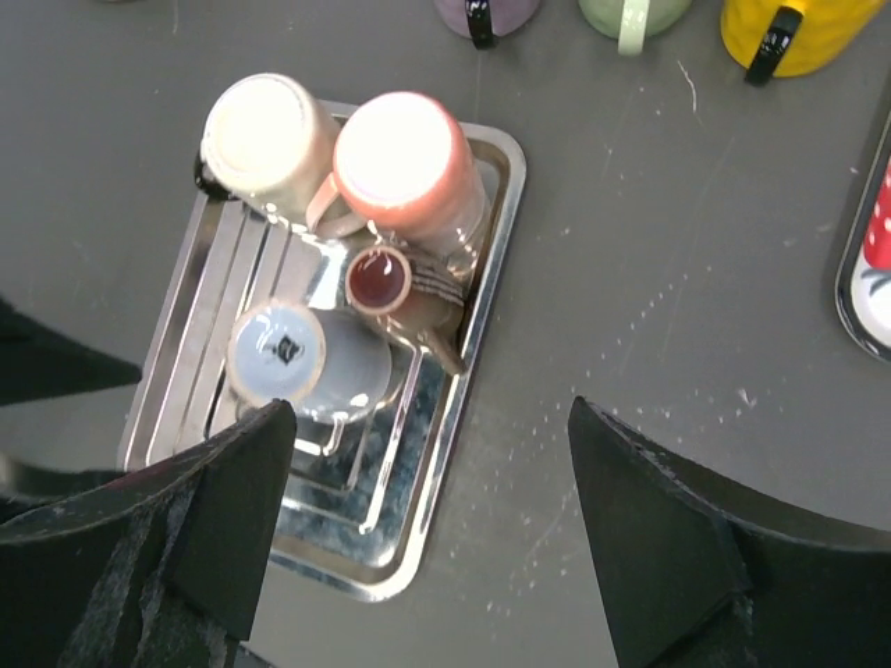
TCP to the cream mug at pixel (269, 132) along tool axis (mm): 244
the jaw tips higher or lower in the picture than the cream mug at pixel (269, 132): lower
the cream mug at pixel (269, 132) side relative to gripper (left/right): left
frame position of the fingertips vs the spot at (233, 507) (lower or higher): higher
